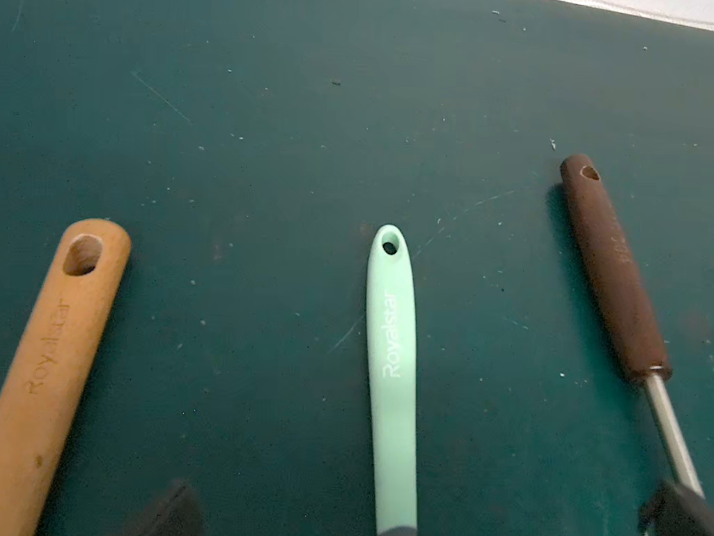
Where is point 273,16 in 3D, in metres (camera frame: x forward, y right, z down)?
(0.306, -0.051, -0.152)

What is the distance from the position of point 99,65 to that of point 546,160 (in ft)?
0.796

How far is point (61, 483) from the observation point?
0.153 metres

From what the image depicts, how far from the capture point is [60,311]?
0.551ft

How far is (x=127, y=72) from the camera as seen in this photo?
10.32 inches

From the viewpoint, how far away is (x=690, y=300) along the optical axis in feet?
0.660

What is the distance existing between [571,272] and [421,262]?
0.071 metres

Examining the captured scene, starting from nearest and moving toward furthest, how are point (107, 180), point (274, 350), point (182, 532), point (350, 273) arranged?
point (182, 532)
point (274, 350)
point (350, 273)
point (107, 180)

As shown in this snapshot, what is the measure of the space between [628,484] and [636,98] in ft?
0.805

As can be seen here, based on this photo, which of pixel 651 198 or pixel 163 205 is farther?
pixel 651 198

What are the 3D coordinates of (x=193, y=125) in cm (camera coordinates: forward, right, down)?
(24.3, -7.8, -6.6)

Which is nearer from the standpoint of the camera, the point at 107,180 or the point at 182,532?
the point at 182,532

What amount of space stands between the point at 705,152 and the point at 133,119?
0.328m

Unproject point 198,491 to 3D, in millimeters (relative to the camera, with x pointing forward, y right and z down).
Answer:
(152, -46, 62)

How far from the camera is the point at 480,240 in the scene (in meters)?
0.213

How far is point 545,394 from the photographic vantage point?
0.568ft

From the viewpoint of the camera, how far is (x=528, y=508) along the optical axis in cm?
15.1

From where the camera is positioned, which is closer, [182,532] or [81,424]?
[182,532]

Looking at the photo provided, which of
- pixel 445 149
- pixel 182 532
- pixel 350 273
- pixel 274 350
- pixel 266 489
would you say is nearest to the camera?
pixel 182 532

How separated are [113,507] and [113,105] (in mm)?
176

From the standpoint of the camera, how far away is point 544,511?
151mm

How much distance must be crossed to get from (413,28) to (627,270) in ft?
0.708

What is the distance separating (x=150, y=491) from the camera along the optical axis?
5.99 inches
